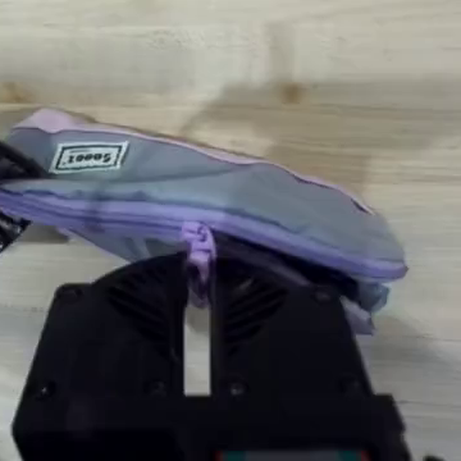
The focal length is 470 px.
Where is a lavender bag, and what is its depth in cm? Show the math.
Position in the image: (224, 192)
Edge pixels: (48, 171), (406, 265)
Apparent size = √((406 - 48)² + (265 - 171)²) = 370 px
Real size ≈ 17.4 cm
Distance = focal length · real size / apparent size = 470 · 17.4 / 370 = 22.1 cm
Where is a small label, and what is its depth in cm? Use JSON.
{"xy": [88, 156], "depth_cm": 23.7}
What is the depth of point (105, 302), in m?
0.136
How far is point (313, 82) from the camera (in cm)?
27.4
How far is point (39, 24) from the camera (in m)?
0.293
